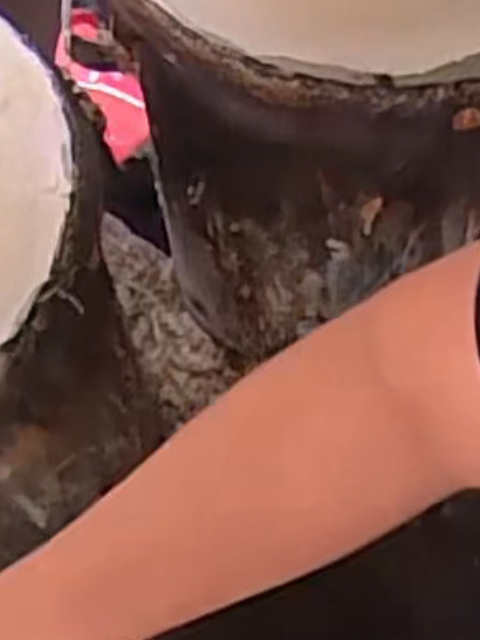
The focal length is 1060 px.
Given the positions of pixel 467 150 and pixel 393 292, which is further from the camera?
pixel 467 150

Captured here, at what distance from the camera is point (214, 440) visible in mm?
422

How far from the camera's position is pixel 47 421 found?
673 millimetres

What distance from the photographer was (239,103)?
685 millimetres

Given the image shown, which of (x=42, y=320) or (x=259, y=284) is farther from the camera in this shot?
(x=259, y=284)

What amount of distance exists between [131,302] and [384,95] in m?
0.637

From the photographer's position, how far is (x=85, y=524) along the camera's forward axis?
42.6cm

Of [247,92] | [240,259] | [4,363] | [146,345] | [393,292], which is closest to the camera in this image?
[393,292]

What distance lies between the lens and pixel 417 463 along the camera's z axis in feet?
1.391

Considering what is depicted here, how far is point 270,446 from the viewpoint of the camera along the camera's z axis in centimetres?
42.0

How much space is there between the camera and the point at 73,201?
60.5cm

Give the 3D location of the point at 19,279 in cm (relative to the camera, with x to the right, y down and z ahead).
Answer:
(-11.9, -2.3, 58.4)

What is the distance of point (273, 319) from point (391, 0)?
365 millimetres

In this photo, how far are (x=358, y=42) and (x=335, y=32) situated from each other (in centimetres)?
1.7

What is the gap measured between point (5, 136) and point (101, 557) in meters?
0.300

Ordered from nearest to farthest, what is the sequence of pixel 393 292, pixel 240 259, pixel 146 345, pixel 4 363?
1. pixel 393 292
2. pixel 4 363
3. pixel 240 259
4. pixel 146 345

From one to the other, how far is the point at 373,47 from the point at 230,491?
0.323 meters

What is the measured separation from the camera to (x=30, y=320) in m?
0.581

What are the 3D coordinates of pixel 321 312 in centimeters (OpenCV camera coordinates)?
(7.1, -0.7, 91.7)

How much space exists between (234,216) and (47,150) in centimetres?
24.0

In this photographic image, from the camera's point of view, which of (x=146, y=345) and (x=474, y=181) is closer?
(x=474, y=181)

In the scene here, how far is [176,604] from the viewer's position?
16.84 inches

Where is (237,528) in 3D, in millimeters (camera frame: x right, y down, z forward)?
(-1, 79, 424)
